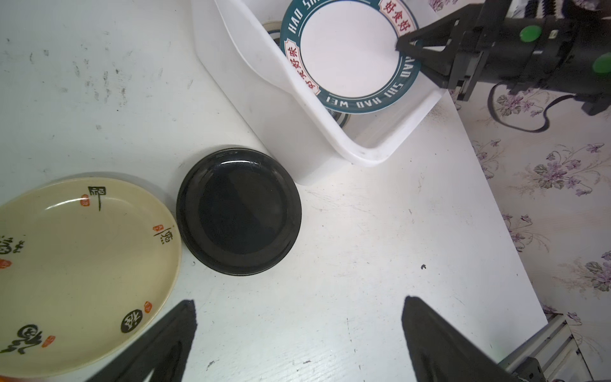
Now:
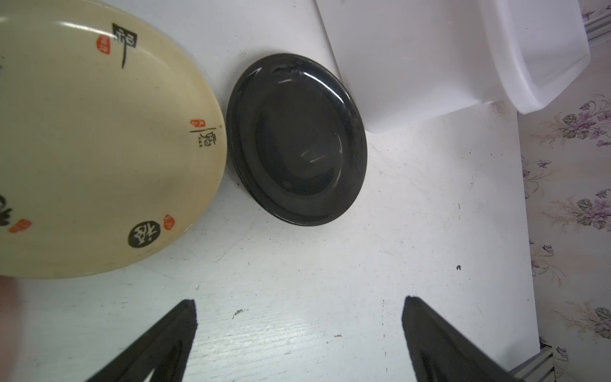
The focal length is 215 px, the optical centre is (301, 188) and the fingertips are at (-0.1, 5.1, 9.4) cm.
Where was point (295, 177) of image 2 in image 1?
[242, 239]
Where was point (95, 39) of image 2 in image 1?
[79, 201]
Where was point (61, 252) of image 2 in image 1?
[76, 351]
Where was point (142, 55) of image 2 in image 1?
[110, 200]
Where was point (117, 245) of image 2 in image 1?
[114, 334]
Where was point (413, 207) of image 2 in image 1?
[360, 228]
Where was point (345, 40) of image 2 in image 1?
[261, 125]
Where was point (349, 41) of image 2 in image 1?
[264, 125]
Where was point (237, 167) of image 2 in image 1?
[191, 249]
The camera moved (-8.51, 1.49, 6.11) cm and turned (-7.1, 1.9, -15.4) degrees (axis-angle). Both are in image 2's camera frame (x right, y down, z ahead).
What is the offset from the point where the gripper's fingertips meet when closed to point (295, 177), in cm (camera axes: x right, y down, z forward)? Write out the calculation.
Match in image 1: (242, 239)
Lens distortion: small
Without the rotation = (242, 239) rotated by (7.1, -1.9, 15.4) degrees = (228, 194)
Parallax in x = 228 - 295 = -67 px
Pixels from centre = 228 - 301 = -73 px
Depth = (focal length * move right - pixels from centre * move ahead) / parallax = (215 * (-8.51) - (-73) * 6.11) / (-67) = (-1829.65 - (-446.03)) / (-67) = -1383.62 / (-67) = 20.7 cm
Right of the camera = (x - centre x) * depth / focal length = (295 - 301) * 20.7 / 215 = -0.6 cm
Down from the camera = (y - centre y) * depth / focal length = (177 - 188) * 20.7 / 215 = -1.1 cm
Offset = (right, down, depth) - fingertips = (-0.6, -1.1, 20.7) - (-0.1, 5.1, 9.4) = (-0.5, -6.2, 11.3) cm
Would closing now pinch that exact spot? no
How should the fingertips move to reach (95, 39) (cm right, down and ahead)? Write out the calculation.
Match in image 1: (79, 201)
Lens distortion: small, but non-square pixels can throw off triangulation
Estimated depth ≈ 13.5 cm
Right of the camera ≈ -13.0 cm
Down from the camera ≈ -8.8 cm
Offset = (right, down, depth) - fingertips = (-13.0, -8.8, 13.5) - (-0.1, 5.1, 9.4) = (-12.9, -13.9, 4.1) cm
Would closing now pinch that exact spot? no
